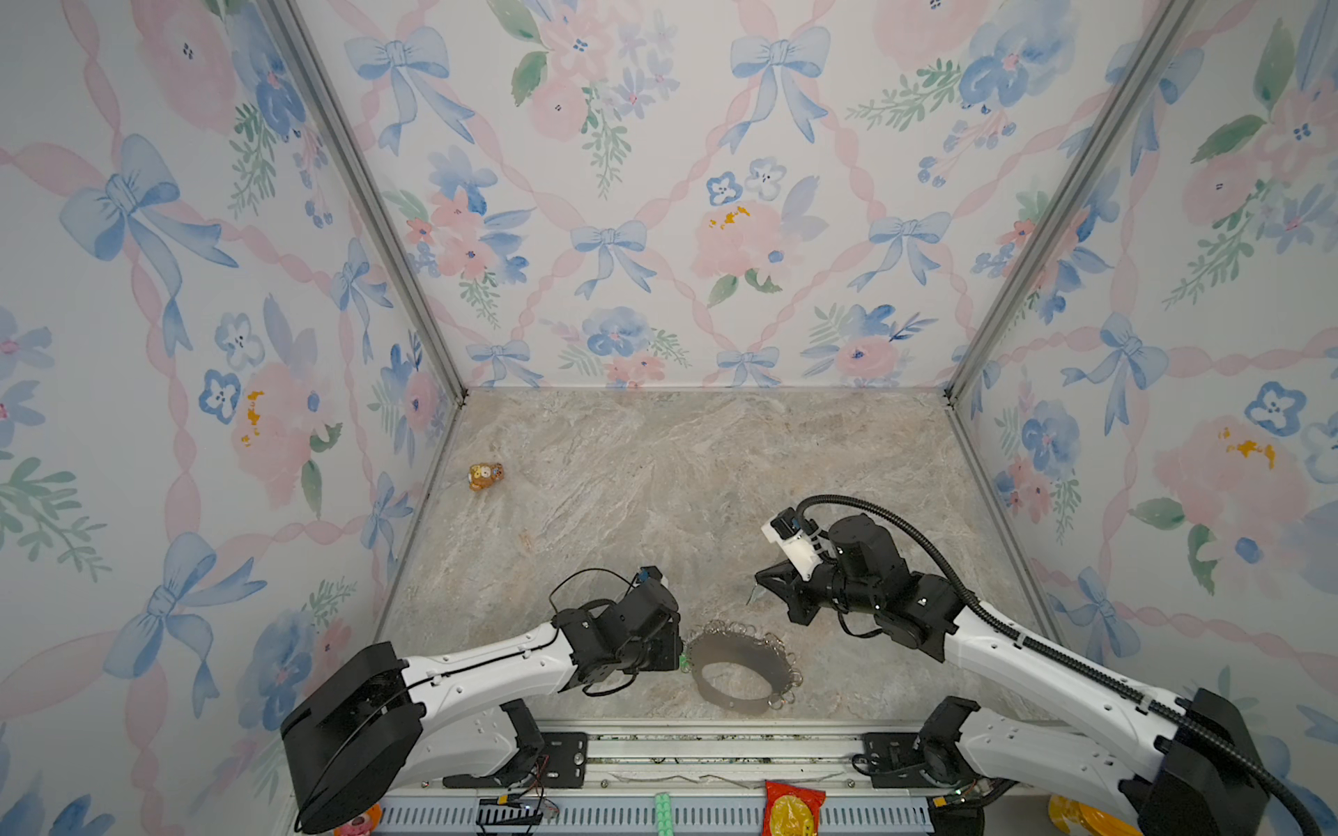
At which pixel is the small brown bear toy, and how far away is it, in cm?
(480, 476), 103.6 cm
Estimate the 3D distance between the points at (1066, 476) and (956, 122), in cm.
62.4
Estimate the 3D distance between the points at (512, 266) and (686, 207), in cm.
36.0
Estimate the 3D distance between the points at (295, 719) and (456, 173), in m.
0.82
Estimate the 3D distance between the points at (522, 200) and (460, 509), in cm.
59.2
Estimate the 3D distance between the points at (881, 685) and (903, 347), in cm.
73.2
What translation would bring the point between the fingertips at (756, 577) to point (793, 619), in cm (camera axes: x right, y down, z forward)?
3.7, 3.5, -8.3
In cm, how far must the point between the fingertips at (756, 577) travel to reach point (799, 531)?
13.9
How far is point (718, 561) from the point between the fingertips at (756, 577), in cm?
18.5
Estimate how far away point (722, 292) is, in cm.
106.9
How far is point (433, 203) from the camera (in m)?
0.92
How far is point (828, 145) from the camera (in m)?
0.85
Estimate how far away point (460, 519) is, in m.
1.02
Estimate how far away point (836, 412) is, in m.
1.20
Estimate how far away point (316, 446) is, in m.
0.78
